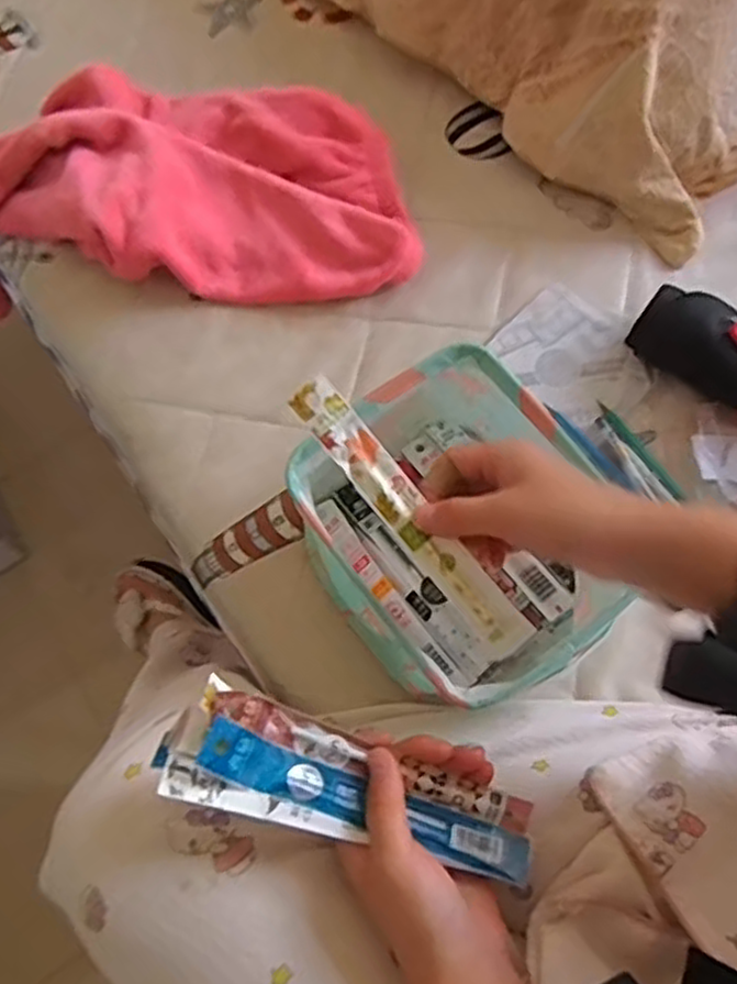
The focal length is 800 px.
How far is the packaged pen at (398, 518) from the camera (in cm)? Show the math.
Opposite edges: (297, 391), (514, 653)
Real size across the view ≈ 18.1 cm
Apparent size = √((514 − 297)² + (653 − 391)²) = 340 px
Depth = focal length × real size ÷ apparent size = 800 × 18.1 ÷ 340 = 42.6 cm
